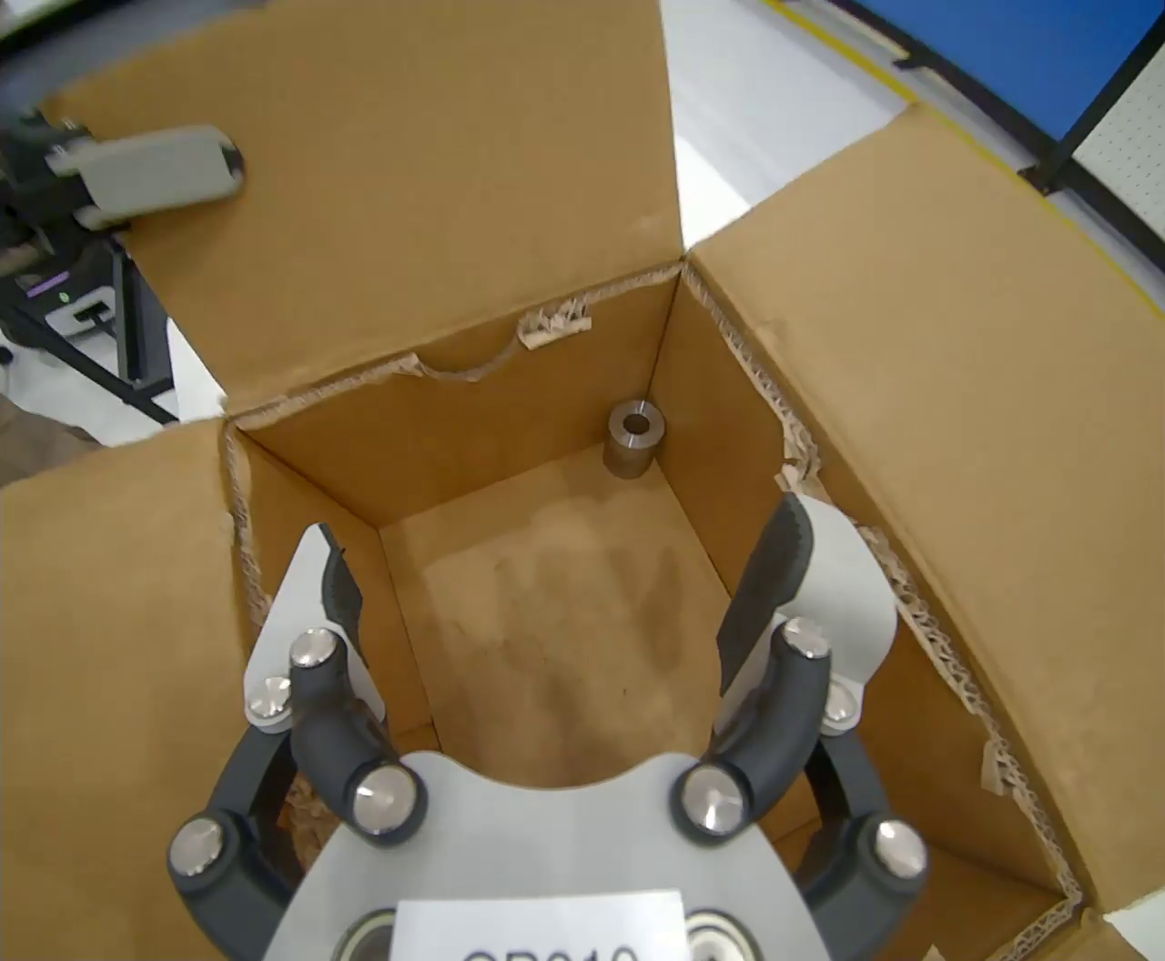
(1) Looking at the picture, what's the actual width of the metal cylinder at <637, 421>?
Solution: Approximately 36mm.
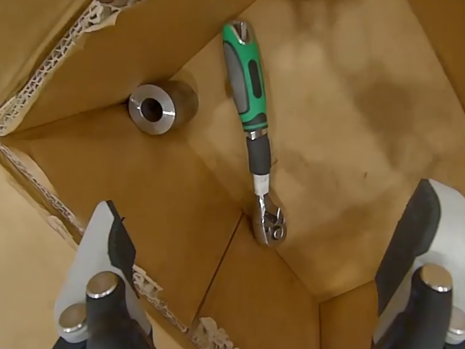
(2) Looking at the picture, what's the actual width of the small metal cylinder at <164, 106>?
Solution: Approximately 38mm.
